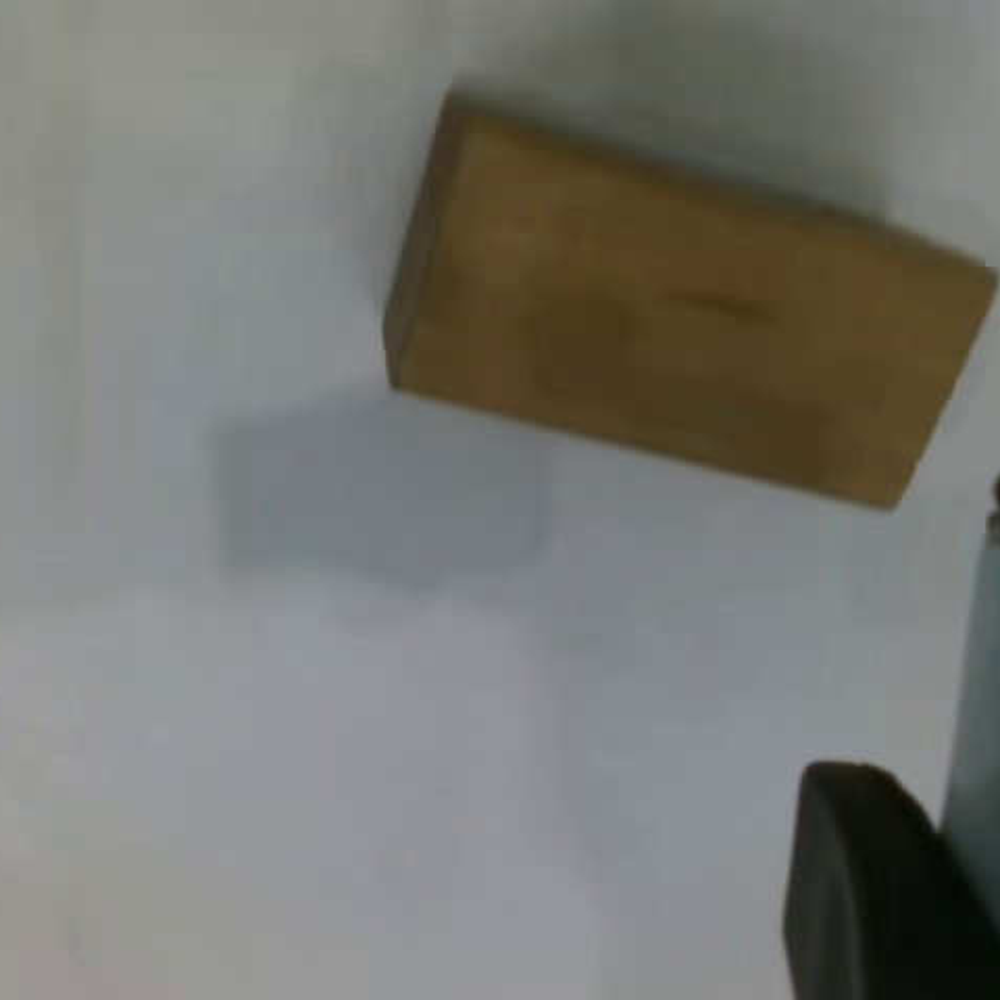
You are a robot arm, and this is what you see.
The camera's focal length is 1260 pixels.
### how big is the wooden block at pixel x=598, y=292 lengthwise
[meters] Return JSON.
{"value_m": 0.067}

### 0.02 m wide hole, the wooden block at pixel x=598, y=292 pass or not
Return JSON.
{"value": false}

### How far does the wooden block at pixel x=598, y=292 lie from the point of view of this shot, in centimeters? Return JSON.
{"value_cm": 14.6}

